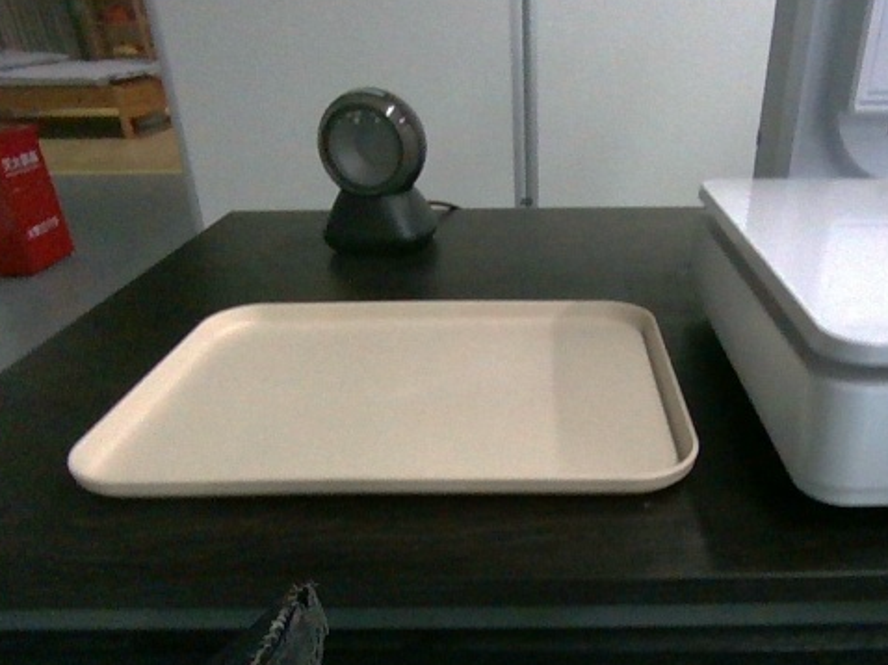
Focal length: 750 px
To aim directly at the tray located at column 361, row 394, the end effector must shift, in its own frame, down.
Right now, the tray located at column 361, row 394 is 36.2cm from the gripper tips.
